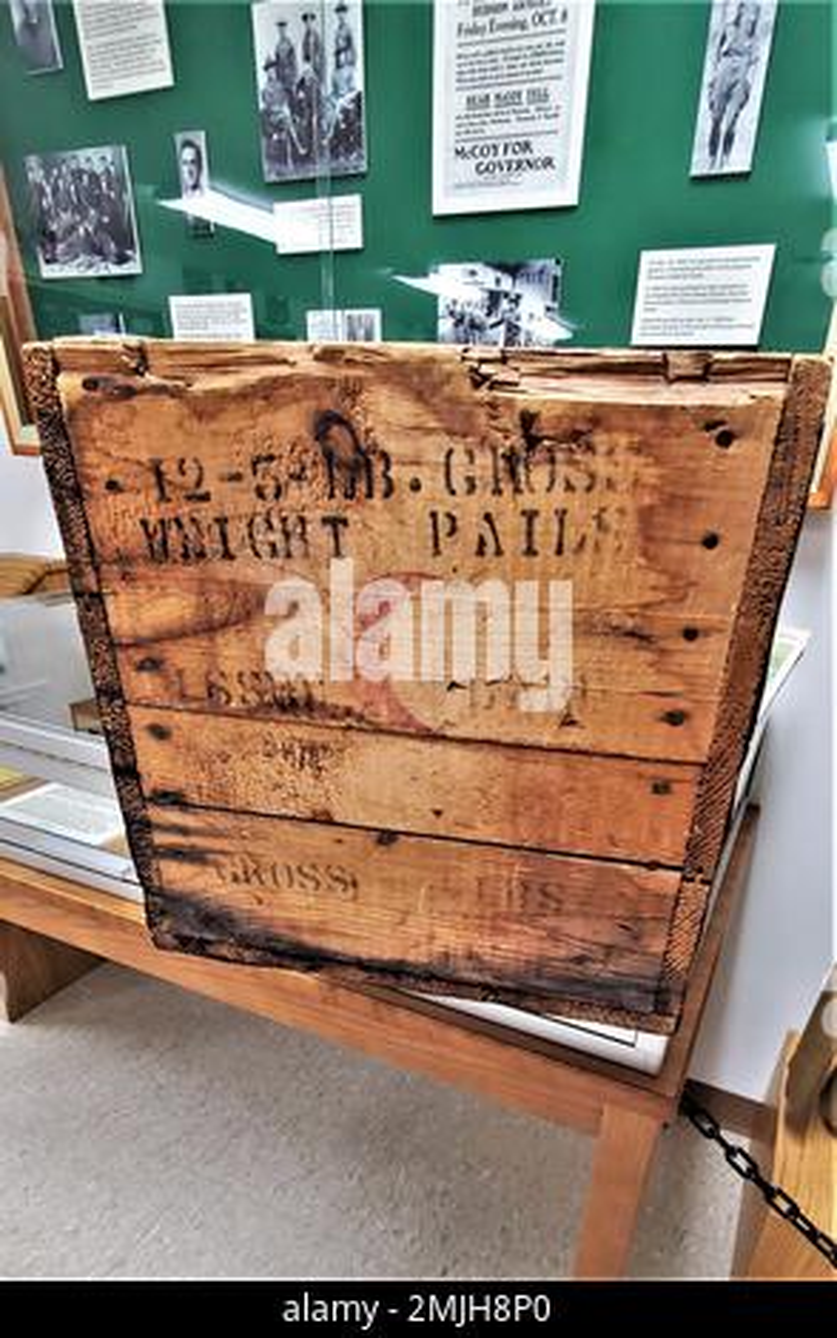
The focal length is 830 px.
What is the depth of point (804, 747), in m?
0.97
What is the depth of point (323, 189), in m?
0.91
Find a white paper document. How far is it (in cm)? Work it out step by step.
Pixel: (701, 297)
Edges: (636, 311), (770, 280)
Size in the image = √((770 − 636)² + (311 − 280)²) = 138 px
Actual size ≈ 13.5 cm
Depth = focal length × actual size ÷ size in the image = 830 × 13.5 ÷ 138 = 81.2 cm
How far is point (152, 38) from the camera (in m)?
0.93
